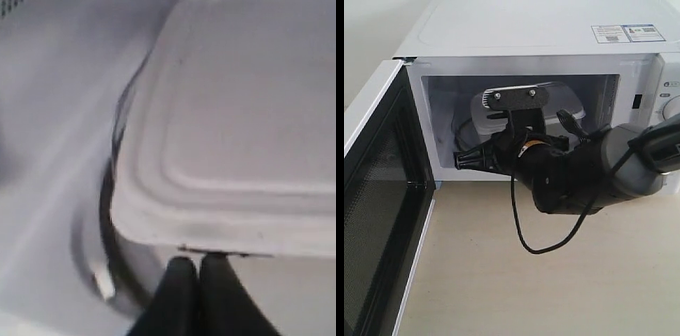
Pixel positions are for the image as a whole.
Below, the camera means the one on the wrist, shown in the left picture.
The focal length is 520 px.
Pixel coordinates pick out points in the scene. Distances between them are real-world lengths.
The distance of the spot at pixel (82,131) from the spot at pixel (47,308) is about 92 mm.
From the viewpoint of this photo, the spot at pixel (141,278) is 204 mm away.
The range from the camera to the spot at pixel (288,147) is 145 mm.
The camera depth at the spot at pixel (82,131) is 262 mm.
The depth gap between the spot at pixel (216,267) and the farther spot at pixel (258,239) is 22 mm.
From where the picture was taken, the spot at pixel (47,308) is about 204 mm away.
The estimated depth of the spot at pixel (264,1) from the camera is 205 mm.
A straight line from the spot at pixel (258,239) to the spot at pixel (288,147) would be 30 mm long.
